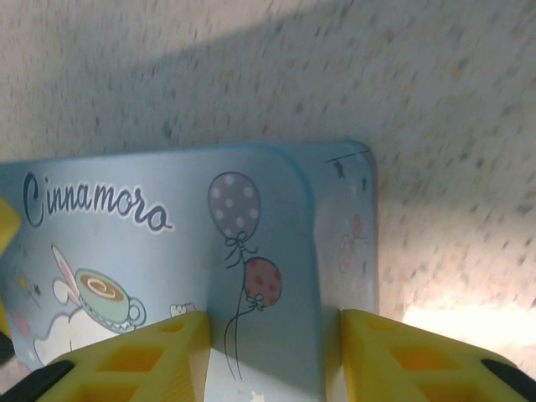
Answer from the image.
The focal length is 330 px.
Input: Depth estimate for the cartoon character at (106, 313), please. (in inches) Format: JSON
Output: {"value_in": 4.4}
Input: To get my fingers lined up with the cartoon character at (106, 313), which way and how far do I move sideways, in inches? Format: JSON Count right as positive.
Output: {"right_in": -2.2}
